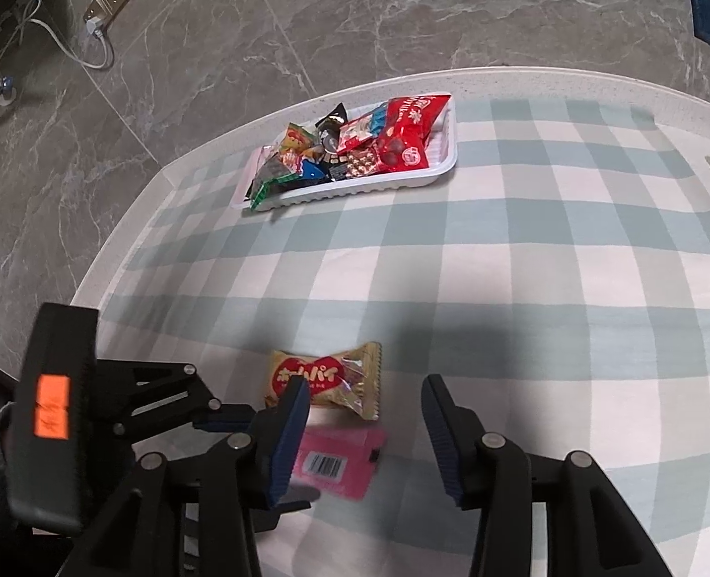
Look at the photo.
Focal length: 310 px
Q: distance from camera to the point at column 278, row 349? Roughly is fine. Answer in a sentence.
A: The point at column 278, row 349 appears at a camera distance of 0.24 meters.
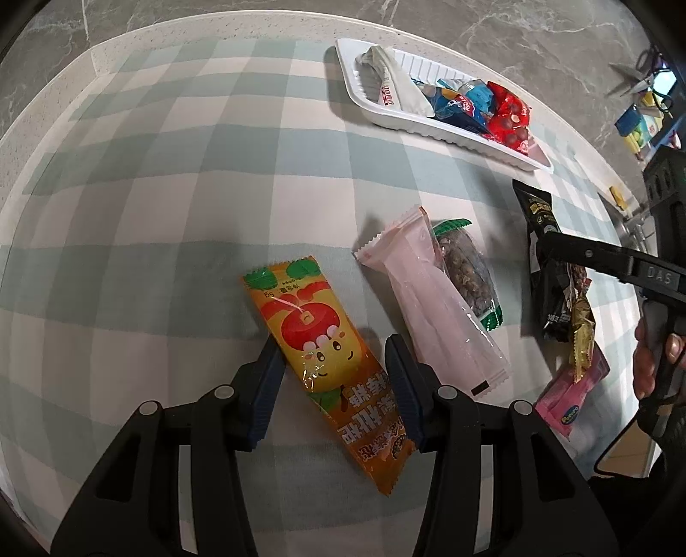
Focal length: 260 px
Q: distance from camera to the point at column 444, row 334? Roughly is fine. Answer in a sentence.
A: The point at column 444, row 334 appears at a camera distance of 0.12 meters.
